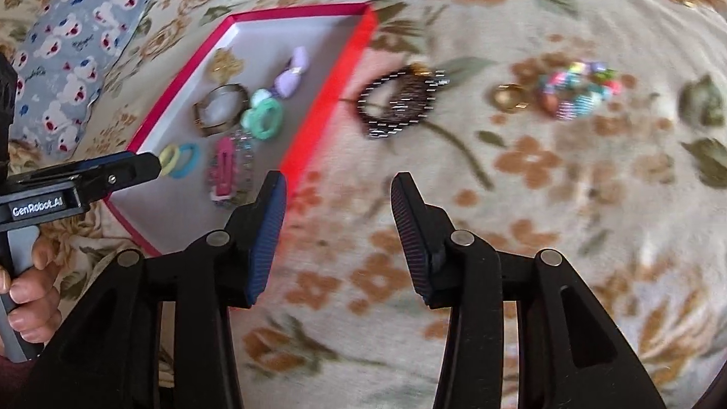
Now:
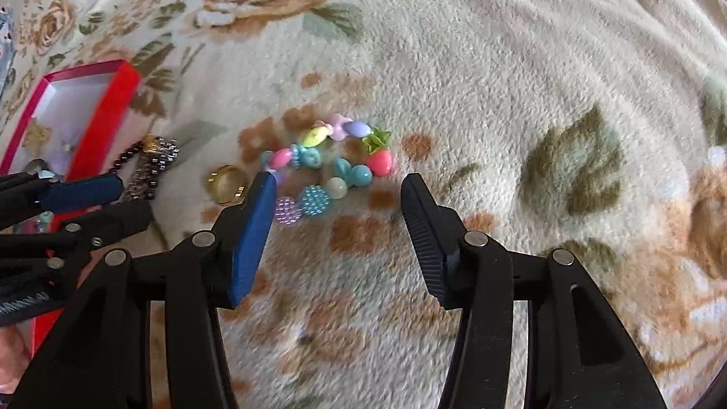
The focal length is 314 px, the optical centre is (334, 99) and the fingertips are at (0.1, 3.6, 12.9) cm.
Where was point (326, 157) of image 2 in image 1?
[582, 81]
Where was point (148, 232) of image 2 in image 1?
[431, 135]
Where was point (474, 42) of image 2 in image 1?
[644, 29]
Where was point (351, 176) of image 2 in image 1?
[601, 93]
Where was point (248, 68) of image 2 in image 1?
[502, 25]
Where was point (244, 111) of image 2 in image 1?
[510, 53]
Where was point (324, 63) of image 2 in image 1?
[561, 29]
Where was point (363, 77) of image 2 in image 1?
[589, 40]
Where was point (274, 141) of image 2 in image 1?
[539, 72]
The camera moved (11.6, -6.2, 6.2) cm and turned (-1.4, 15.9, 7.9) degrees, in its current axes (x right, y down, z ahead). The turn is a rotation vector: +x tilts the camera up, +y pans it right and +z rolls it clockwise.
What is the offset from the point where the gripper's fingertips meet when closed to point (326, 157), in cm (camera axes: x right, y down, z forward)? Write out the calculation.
Match in image 1: (582, 81)
Lens distortion: too large to triangulate
Estimated depth ≈ 14.0 cm
Right of the camera = (x - centre x) · depth / focal length = (326 - 334) · 14.0 / 314 = -0.4 cm
Down from the camera = (y - centre y) · depth / focal length = (157 - 99) · 14.0 / 314 = 2.6 cm
From the fingertips = (right, down, depth) - fingertips = (-0.4, 2.6, 14.0) - (0.1, 3.6, 12.9) = (-0.5, -1.0, 1.1) cm
If I closed now, would that point be between the fingertips? maybe
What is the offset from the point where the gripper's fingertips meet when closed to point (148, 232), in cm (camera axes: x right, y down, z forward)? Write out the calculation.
Match in image 1: (431, 135)
Lens distortion: too large to triangulate
Estimated depth ≈ 14.4 cm
Right of the camera ≈ -10.6 cm
Down from the camera ≈ 7.6 cm
From the fingertips = (right, down, depth) - fingertips = (-10.6, 7.6, 14.4) - (0.1, 3.6, 12.9) = (-10.7, 4.0, 1.5) cm
If I closed now, would that point be between the fingertips? no
